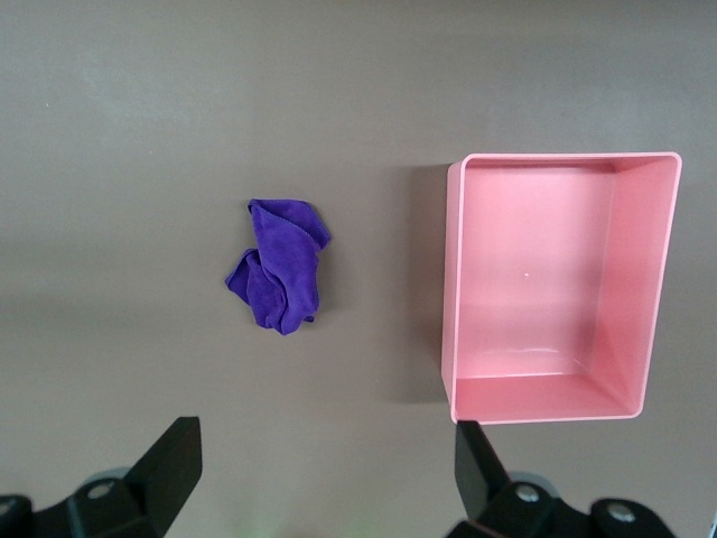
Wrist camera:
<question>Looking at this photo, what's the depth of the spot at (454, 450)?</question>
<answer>25.4 inches</answer>
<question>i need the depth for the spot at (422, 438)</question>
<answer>25.1 inches</answer>
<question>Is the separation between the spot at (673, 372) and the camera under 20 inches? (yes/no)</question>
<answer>no</answer>
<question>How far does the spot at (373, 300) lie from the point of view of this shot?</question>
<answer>23.0 inches</answer>
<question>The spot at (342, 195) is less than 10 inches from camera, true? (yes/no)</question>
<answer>no</answer>
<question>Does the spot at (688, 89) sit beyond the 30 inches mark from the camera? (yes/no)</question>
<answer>no</answer>
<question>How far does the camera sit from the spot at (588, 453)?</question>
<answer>25.8 inches</answer>
